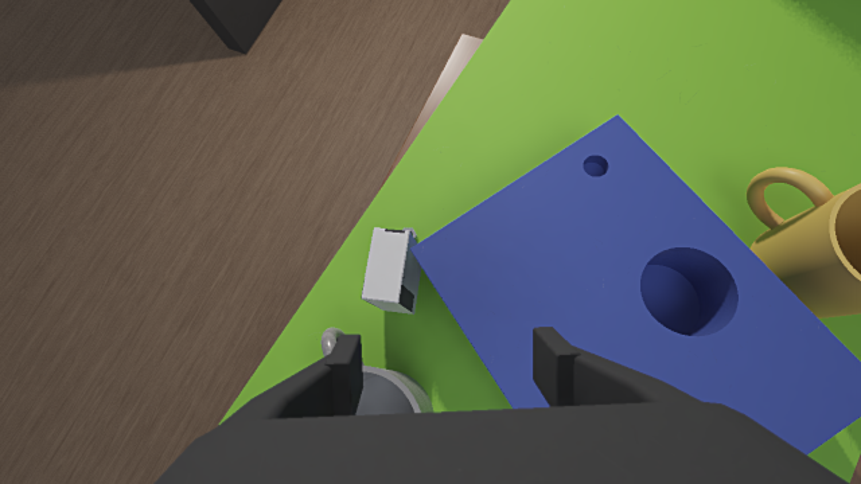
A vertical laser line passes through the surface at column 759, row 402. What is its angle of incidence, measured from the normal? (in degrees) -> 0 degrees.
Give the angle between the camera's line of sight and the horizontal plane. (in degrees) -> 71 degrees.
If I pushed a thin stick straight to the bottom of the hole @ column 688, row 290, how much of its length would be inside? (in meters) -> 0.05 meters.
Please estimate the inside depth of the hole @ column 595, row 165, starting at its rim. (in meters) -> 0.01 meters.
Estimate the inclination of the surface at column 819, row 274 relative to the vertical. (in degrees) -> 0 degrees.
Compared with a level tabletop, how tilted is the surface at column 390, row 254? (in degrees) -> 0 degrees.
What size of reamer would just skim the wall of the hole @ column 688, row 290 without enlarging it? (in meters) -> 0.05 meters.
